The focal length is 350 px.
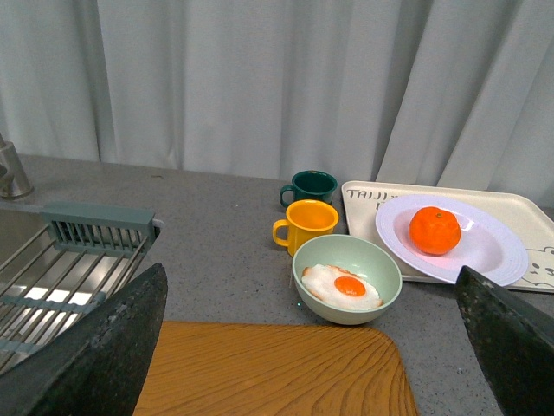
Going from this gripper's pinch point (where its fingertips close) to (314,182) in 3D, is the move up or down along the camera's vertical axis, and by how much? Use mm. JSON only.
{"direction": "up", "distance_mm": 72}

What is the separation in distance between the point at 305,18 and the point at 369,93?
16.4 cm

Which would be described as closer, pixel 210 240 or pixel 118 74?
pixel 210 240

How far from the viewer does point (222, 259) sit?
515mm

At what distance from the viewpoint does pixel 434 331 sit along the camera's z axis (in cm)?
42.7

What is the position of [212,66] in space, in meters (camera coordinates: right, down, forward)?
(-0.114, -0.261, 0.612)

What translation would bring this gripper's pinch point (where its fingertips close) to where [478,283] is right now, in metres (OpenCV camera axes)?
(0.042, 0.000, -0.012)

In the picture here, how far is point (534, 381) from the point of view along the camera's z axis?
0.07 m

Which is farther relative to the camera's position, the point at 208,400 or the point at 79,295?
the point at 79,295

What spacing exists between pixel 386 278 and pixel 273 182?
34.8 cm

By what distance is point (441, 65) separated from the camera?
56.4 centimetres

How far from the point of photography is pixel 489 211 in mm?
657

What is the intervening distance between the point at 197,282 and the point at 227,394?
0.17 m

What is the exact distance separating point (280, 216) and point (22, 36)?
0.56m

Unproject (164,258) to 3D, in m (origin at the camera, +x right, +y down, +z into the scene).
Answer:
(-0.167, 0.068, 0.513)

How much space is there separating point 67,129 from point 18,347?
1.500ft

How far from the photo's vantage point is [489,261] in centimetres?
53.6

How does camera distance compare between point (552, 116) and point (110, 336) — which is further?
point (552, 116)

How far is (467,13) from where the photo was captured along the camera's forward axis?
0.53 metres

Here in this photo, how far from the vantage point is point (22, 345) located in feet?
1.44

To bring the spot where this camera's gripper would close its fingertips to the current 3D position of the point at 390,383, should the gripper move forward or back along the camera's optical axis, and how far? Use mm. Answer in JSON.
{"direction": "forward", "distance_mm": 251}

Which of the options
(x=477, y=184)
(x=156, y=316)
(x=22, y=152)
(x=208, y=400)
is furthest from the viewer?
(x=22, y=152)

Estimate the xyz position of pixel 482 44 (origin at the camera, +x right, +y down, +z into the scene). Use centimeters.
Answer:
(33.6, -27.5, 55.8)

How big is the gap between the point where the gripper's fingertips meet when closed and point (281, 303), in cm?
35.8

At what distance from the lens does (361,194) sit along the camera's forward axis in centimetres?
68.8

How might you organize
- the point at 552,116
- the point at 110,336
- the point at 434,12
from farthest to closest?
the point at 552,116, the point at 434,12, the point at 110,336

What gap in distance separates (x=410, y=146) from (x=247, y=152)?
1.045 ft
